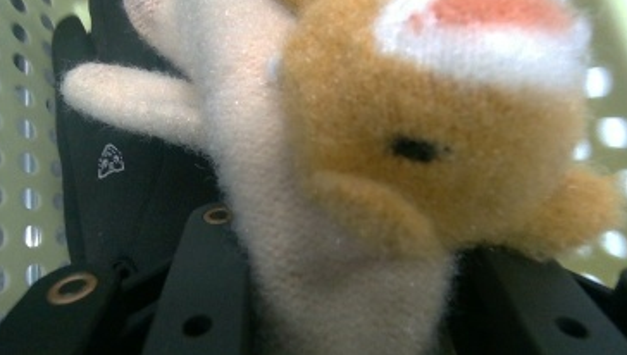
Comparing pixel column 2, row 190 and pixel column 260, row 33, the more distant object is pixel column 2, row 190.
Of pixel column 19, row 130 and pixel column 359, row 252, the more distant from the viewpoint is pixel column 19, row 130.
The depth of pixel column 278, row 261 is 7 centimeters.
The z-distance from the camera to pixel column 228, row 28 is 7 centimeters.
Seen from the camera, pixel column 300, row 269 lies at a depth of 7 centimeters.
